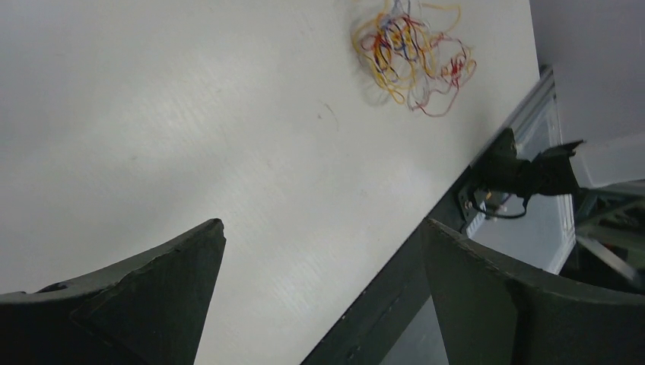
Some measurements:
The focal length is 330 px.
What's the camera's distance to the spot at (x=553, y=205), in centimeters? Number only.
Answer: 84.1
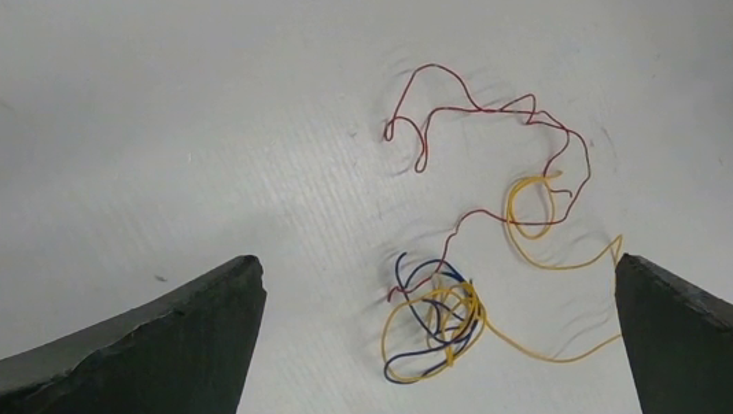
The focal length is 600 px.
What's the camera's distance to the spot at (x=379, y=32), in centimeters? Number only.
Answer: 36.7
